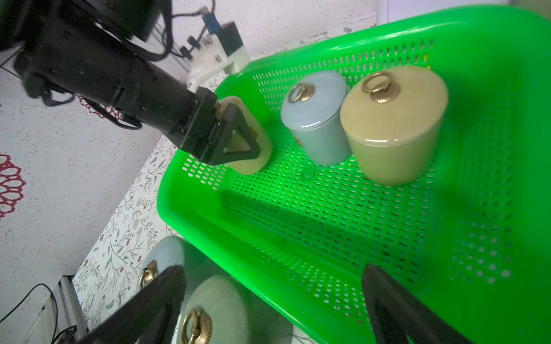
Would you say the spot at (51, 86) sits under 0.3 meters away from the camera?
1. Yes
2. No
1
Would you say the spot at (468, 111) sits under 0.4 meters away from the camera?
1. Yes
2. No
1
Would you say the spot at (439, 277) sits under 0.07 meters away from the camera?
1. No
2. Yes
1
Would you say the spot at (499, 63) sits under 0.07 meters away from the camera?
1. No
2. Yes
1
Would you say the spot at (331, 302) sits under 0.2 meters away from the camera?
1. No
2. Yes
2
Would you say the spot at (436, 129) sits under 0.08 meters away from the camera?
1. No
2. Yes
1
